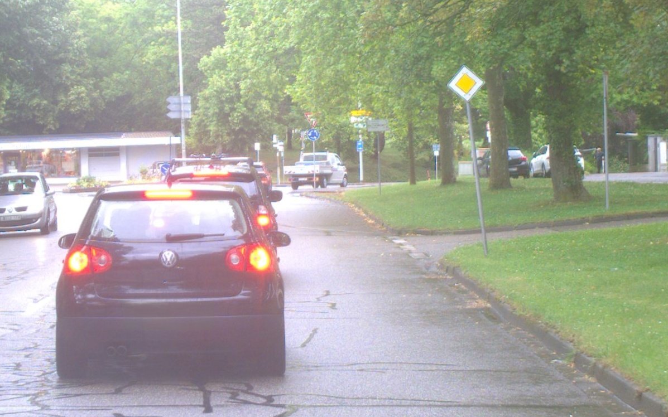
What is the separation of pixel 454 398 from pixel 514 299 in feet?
28.7

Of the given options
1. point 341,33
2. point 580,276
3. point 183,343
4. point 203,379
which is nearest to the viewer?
point 183,343

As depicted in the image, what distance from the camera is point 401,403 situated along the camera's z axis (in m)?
12.9

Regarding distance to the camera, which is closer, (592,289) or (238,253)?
(238,253)

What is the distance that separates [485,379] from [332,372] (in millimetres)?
1213

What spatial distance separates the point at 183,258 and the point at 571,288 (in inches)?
365

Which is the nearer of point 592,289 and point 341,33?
point 592,289

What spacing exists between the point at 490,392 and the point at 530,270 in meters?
12.2

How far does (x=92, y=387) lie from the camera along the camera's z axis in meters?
13.8

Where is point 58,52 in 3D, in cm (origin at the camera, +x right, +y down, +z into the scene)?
(-706, -399, 4882)

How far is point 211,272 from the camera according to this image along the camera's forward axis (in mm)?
13654

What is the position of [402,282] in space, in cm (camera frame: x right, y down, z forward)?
(92, 99, 2599)

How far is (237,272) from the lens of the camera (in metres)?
13.7

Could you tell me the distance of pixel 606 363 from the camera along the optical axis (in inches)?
578

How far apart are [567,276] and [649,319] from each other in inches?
260

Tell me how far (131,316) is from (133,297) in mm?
140

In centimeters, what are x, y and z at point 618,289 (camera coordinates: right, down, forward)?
(320, 91, 2167)

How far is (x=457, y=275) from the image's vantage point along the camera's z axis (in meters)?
27.5

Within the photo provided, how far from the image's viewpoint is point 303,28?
206ft

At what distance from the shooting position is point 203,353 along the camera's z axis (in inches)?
540

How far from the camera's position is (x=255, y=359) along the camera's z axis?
14.1 meters

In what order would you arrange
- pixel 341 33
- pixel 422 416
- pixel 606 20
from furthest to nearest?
pixel 341 33 → pixel 606 20 → pixel 422 416

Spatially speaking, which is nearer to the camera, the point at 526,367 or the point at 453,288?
the point at 526,367
